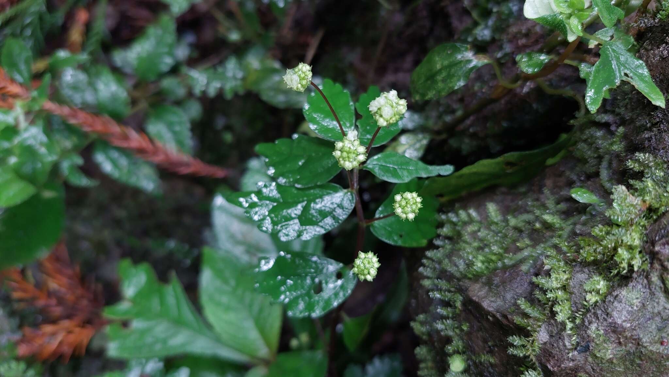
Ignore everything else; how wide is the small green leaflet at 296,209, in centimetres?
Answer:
1.3cm
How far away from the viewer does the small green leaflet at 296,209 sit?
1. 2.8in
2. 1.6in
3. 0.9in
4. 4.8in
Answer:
4
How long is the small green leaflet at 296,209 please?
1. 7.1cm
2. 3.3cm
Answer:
2
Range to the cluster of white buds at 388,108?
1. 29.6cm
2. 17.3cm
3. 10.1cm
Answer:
3
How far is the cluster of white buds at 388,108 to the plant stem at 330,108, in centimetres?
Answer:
1.5cm
